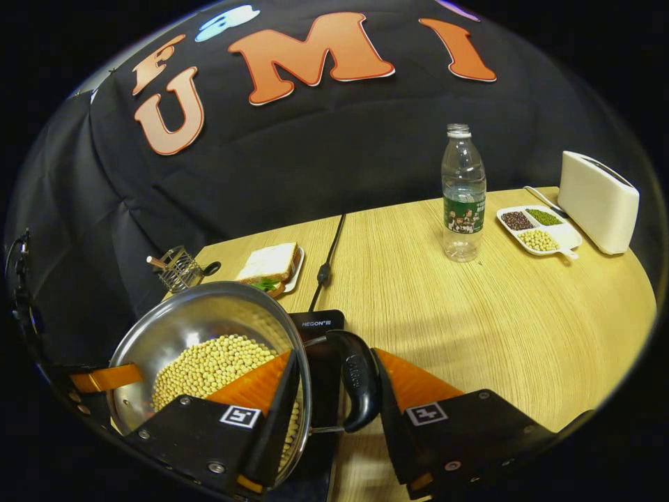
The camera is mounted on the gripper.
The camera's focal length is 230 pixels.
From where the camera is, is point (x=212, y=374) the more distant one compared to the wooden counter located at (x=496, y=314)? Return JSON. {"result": false}
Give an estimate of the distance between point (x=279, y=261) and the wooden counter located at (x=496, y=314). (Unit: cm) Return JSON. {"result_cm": 33.5}
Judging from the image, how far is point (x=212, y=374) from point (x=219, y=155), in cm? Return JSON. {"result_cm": 56.7}
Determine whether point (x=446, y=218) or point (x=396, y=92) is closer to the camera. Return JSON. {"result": "point (x=446, y=218)"}
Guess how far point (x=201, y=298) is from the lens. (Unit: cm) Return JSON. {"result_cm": 20.3}
